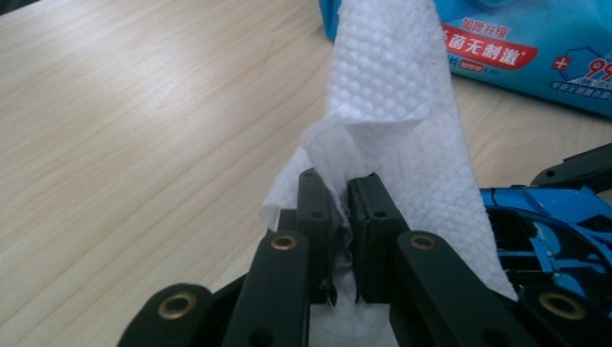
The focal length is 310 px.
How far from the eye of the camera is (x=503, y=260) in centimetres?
9.3

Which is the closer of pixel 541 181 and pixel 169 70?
pixel 541 181

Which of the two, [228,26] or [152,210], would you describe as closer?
[152,210]

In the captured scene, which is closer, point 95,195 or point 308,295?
point 308,295

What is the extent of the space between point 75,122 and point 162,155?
0.062 meters

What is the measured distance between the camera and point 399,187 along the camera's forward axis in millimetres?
96

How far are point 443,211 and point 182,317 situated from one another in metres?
0.074

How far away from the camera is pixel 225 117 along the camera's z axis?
182 millimetres

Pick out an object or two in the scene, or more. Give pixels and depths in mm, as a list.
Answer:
- wet wipe [393,93]: 94 mm

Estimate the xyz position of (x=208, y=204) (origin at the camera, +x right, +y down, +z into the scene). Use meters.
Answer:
(-0.047, 0.015, 0.151)

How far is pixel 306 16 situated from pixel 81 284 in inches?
8.67

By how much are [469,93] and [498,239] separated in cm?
11.2

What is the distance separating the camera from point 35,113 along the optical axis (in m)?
0.184

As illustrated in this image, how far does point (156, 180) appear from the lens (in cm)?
15.9

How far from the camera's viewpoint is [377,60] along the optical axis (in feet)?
0.310

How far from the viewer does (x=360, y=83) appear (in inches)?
3.78

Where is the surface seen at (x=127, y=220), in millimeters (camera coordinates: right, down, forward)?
(-84, 22, 147)

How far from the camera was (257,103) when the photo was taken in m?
0.188
